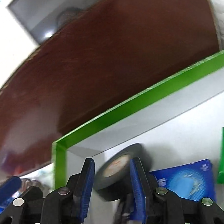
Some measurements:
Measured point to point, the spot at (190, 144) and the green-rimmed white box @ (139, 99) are 0.085 meters apart.
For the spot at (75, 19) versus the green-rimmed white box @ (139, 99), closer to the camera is the spot at (75, 19).
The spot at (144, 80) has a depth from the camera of 0.172 meters.
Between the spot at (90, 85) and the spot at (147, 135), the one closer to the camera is the spot at (90, 85).
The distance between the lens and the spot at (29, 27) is 0.148 meters.
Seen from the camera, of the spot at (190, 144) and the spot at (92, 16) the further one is the spot at (190, 144).
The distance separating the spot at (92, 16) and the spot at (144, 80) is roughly 0.092 meters.
